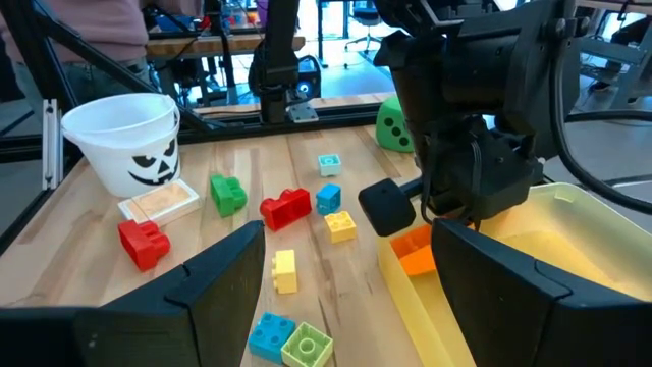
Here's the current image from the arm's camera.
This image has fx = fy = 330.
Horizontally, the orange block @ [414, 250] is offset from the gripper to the right.
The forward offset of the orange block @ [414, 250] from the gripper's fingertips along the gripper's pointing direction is 0.21 metres.
